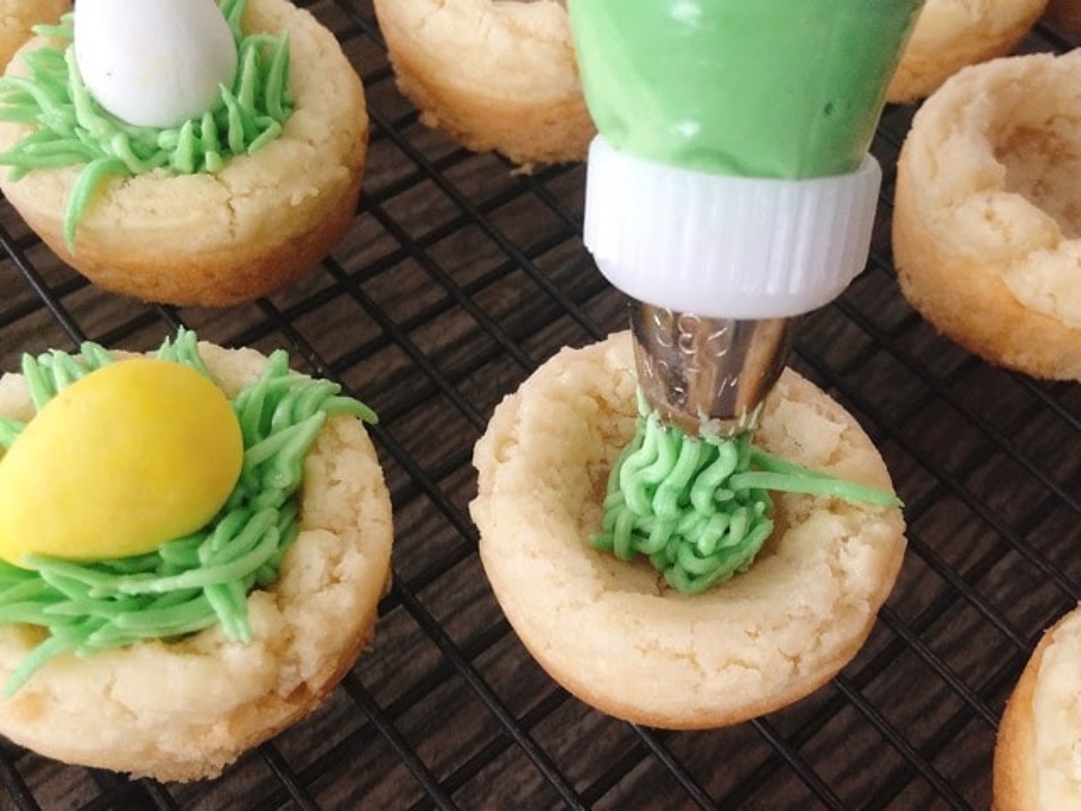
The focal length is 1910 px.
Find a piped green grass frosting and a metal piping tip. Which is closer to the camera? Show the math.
Piped green grass frosting: pixel (701, 500), depth ~ 21.5 cm
Metal piping tip: pixel (706, 367), depth ~ 18.6 cm
Comparison: 18.6 < 21.5
Closer to the camera: metal piping tip
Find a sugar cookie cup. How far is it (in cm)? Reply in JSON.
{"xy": [632, 600], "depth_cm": 21.9}
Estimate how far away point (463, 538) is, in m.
0.26
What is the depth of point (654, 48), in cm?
15.5
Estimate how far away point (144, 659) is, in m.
0.22
